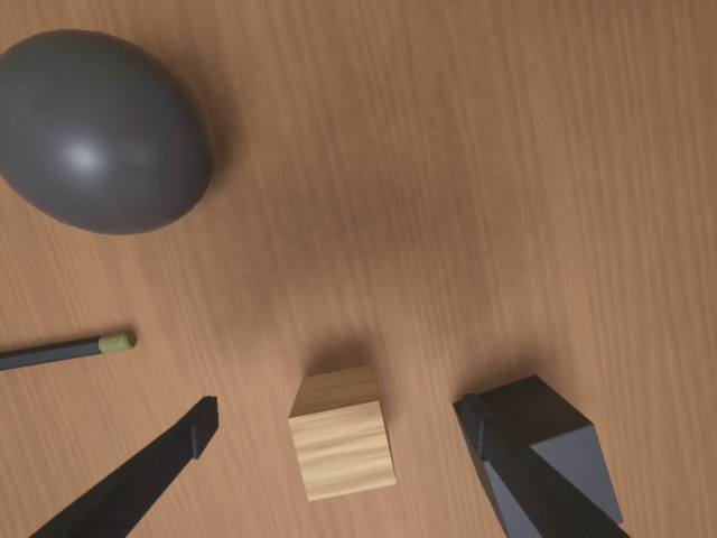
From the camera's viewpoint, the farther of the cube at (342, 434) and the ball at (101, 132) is the cube.
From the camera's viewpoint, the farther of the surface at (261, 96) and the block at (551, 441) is the surface at (261, 96).
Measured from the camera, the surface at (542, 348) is 17.0 cm away.
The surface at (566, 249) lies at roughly 16.4 cm from the camera.
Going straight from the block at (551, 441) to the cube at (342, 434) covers 7.8 cm.
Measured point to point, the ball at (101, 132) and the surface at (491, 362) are 17.6 cm apart.
